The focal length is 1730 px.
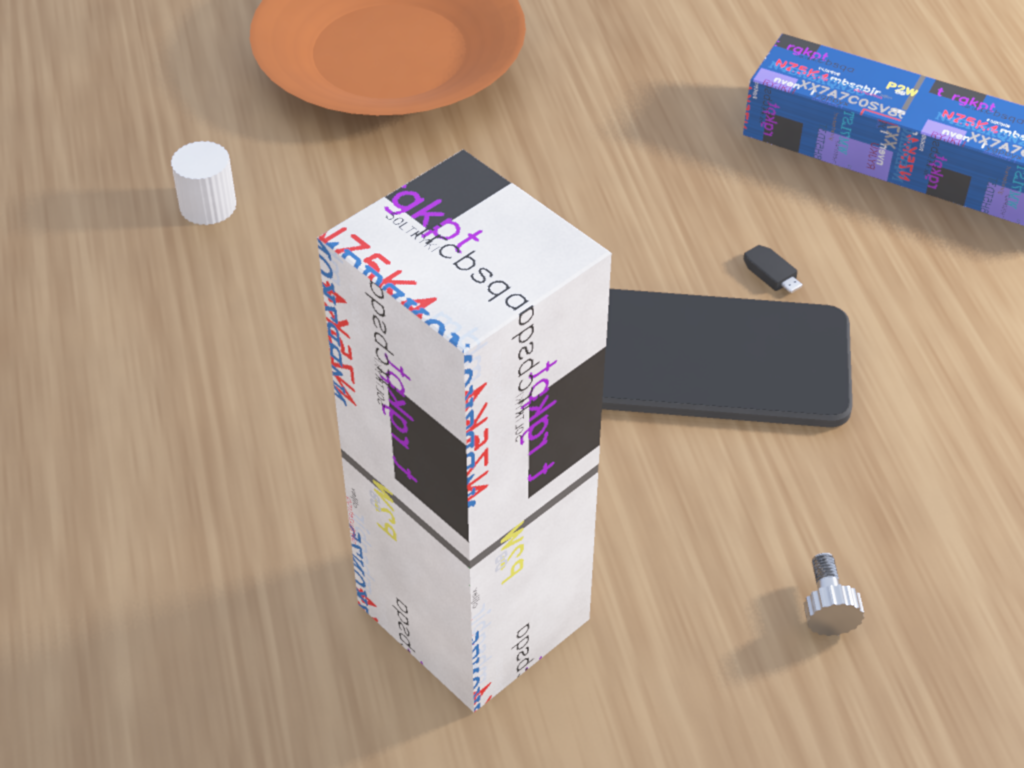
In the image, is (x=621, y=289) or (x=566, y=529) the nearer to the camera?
(x=566, y=529)

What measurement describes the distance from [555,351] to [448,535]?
0.289ft

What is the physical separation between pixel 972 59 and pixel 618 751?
0.503 m

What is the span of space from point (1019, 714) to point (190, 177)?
1.559 feet

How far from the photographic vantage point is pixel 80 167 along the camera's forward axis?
0.936 m

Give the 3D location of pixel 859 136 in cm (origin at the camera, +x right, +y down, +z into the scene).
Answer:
(18.4, -13.1, 91.7)

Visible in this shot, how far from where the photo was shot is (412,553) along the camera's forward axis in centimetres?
66.9

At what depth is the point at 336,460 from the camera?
800mm

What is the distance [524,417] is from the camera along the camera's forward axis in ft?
1.971

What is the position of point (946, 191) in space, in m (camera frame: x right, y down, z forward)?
(0.229, -0.101, 0.914)

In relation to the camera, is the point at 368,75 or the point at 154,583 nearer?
the point at 154,583

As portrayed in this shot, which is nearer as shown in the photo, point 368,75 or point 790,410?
point 790,410

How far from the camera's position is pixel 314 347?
847mm

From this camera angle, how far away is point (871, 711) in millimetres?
711

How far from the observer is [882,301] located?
869 mm

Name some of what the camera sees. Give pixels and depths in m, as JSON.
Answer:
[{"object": "plug", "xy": [772, 268], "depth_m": 0.875}, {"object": "box", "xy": [468, 418], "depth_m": 0.574}]

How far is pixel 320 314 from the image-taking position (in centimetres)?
86.2

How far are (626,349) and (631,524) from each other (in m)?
0.100
